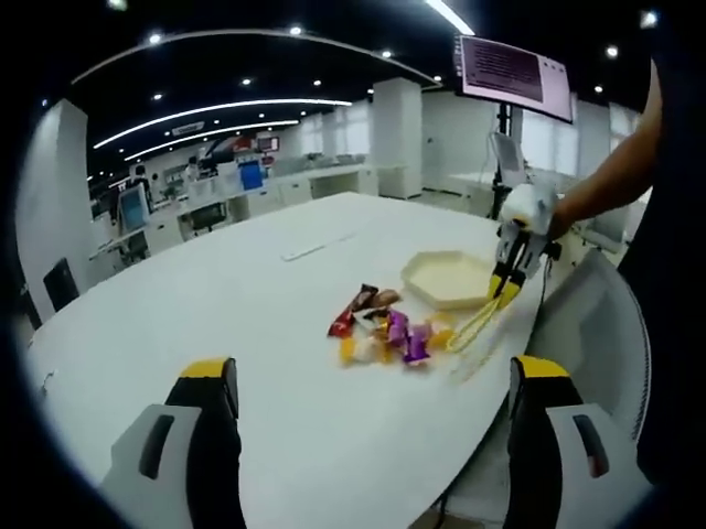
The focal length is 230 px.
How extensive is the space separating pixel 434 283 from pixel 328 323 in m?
0.232

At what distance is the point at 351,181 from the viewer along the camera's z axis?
3.222 m

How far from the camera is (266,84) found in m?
3.455

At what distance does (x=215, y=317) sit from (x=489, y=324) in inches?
20.45

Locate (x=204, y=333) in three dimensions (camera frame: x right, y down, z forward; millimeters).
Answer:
(-315, 137, 346)

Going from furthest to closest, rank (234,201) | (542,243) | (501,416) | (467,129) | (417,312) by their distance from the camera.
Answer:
(467,129), (234,201), (417,312), (542,243), (501,416)

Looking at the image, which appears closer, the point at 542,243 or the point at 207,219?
the point at 542,243

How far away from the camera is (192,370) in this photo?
7.2cm

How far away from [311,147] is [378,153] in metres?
2.868

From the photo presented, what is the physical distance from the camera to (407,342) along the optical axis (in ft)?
1.057

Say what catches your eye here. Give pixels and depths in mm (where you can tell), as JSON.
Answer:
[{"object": "container", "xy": [447, 274], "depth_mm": 503}, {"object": "snacks", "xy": [381, 327], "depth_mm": 340}, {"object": "monitor", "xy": [513, 72]}]

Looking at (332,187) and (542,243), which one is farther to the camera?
(332,187)

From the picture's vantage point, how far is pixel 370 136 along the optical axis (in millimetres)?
4865

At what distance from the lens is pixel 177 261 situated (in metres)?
0.645

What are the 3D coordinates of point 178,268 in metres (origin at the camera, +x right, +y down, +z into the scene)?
(-0.654, 0.023, 0.594)

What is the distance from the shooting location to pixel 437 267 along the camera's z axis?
0.535 metres

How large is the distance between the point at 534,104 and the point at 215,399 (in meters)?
1.224

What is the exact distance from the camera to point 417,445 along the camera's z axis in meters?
0.190
